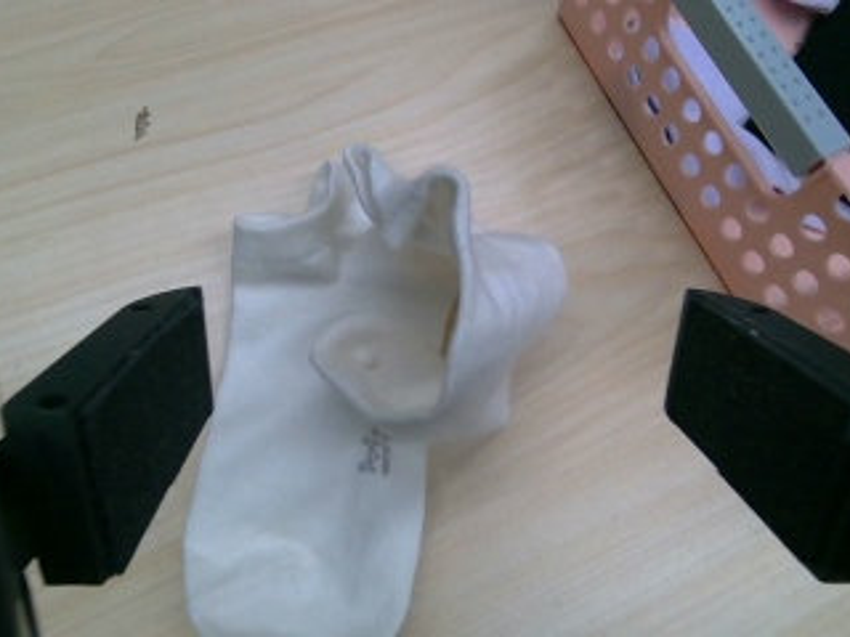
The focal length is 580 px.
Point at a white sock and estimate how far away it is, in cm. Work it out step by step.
Position in the image: (354, 272)
Endpoints: (222, 380), (500, 425)
Apparent size = √((500 − 222)² + (425 − 380)²) = 282 px
Actual size ≈ 10.2 cm
Depth = focal length × actual size / apparent size = 580 × 10.2 / 282 = 21.0 cm
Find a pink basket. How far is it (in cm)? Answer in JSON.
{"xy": [848, 269], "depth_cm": 18.5}
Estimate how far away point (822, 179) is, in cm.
17.4
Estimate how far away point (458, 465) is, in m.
0.21
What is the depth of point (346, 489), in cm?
20.3
